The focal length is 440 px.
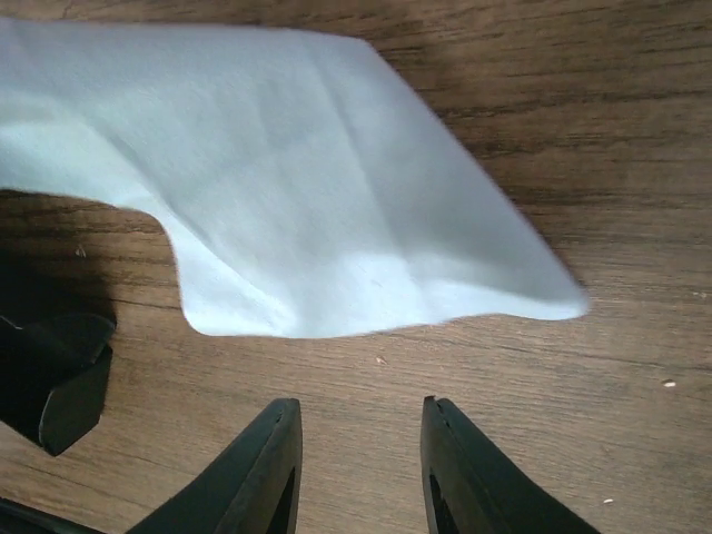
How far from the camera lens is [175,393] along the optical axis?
198 mm

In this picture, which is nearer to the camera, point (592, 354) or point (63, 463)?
point (592, 354)

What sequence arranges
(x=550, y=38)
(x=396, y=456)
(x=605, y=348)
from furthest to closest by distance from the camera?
(x=396, y=456) → (x=605, y=348) → (x=550, y=38)

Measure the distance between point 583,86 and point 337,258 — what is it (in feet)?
0.236

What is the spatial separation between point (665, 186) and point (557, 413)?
0.241 feet

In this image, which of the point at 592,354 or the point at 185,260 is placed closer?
the point at 592,354

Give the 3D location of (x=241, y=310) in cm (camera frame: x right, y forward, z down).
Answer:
(-3.7, 14.4, 1.5)

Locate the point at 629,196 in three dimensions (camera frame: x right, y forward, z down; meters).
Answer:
(0.067, 0.105, -0.017)

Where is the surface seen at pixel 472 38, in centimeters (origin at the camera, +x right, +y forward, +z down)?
(2.8, 10.3, -5.5)

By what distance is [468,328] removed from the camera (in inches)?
5.26

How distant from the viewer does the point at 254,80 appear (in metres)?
0.103

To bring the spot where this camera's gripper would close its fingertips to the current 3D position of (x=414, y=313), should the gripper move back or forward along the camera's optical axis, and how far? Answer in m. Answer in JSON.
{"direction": "forward", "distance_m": 0.034}

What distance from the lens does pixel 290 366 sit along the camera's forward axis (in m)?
0.166

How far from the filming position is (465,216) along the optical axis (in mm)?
107

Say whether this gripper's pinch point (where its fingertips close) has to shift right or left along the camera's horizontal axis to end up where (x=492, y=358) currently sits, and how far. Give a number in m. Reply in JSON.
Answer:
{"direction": "right", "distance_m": 0.042}

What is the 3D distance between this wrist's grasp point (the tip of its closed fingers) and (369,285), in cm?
3.9

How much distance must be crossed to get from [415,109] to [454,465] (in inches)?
3.13

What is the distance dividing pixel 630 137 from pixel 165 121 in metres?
0.114

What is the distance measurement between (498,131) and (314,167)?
0.156ft

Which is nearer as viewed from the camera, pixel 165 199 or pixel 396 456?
pixel 165 199

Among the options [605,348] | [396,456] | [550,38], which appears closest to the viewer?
[550,38]

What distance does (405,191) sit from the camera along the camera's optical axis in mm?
107

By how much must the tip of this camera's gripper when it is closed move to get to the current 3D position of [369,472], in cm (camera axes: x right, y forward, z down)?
(0.5, 7.9, 4.8)

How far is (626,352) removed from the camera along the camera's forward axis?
12.0 centimetres

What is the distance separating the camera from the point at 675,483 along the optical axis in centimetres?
13.0

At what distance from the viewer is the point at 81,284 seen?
189 mm

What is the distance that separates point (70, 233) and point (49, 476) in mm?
196
